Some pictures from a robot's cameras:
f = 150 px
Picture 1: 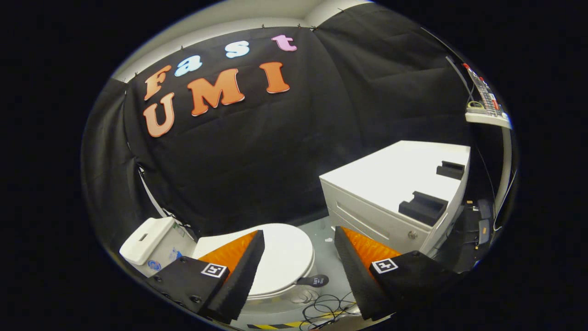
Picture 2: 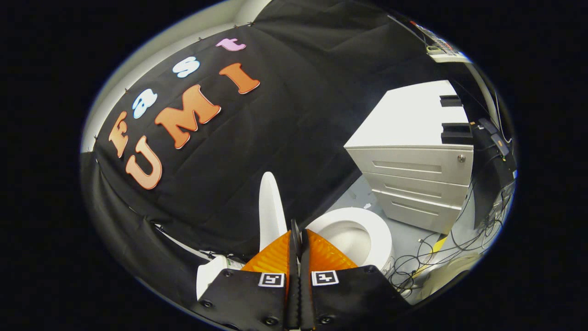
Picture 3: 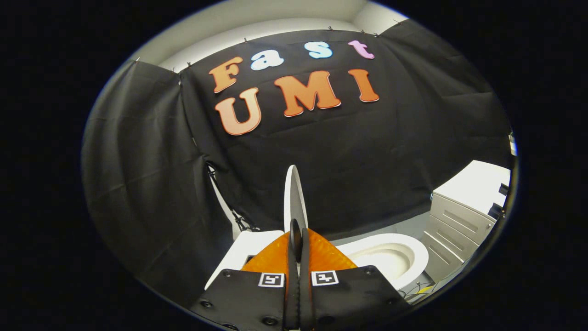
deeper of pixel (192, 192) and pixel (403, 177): pixel (403, 177)
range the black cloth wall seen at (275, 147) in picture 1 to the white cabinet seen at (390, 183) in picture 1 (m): 0.87
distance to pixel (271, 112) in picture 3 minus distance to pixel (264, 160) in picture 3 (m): -0.15
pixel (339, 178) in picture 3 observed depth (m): 1.09
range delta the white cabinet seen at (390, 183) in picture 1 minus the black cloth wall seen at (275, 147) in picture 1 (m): -0.74
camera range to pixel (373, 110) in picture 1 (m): 0.95
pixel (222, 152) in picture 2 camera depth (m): 0.89
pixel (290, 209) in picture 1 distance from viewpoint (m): 1.26
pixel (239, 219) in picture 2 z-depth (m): 1.07
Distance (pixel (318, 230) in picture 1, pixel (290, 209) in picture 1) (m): 0.31
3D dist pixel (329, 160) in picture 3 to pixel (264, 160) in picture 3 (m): 0.48
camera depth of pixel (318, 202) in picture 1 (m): 1.30
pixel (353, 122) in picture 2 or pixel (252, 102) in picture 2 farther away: pixel (353, 122) in picture 2
